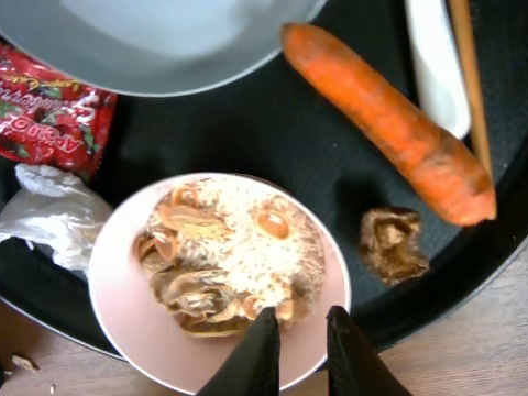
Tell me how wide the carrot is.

2.3 centimetres.

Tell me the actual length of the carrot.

12.4 centimetres.

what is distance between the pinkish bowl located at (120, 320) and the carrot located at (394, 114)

16.5 centimetres.

